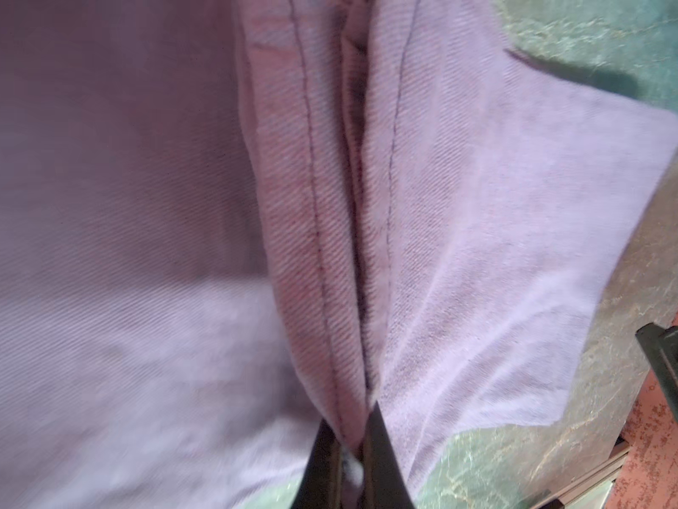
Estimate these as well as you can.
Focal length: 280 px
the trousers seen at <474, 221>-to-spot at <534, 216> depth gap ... 2.4 centimetres
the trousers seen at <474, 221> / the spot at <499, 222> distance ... 2.2 centimetres
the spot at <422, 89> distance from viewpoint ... 9.9 centimetres
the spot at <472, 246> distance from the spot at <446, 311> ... 3.5 centimetres
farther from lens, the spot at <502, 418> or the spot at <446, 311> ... the spot at <502, 418>
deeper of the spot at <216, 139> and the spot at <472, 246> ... the spot at <472, 246>
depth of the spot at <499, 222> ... 15.4 centimetres
